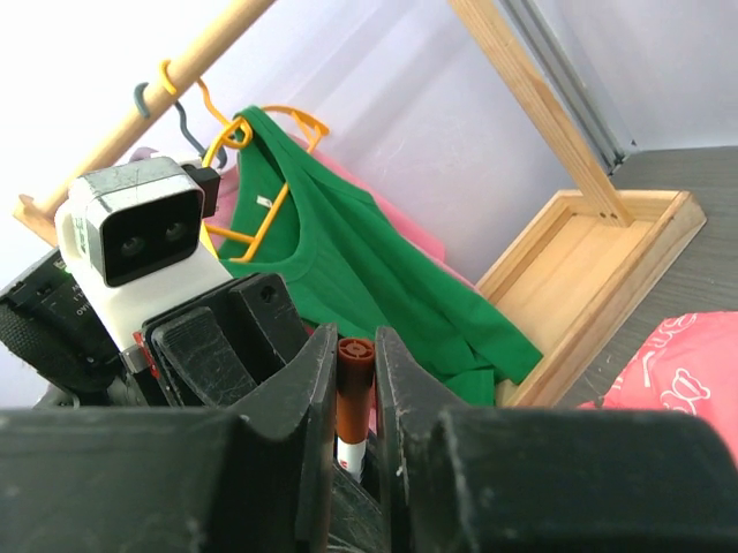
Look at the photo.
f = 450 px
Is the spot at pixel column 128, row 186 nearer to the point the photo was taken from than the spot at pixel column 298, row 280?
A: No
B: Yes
B
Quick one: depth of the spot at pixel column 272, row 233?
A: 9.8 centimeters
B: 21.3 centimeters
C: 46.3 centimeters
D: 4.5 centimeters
C
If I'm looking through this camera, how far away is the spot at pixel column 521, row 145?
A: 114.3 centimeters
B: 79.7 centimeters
B
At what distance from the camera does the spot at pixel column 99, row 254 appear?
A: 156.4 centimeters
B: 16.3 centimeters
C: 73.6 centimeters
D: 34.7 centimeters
B
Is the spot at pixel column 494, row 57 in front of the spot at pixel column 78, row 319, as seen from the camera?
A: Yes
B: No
B
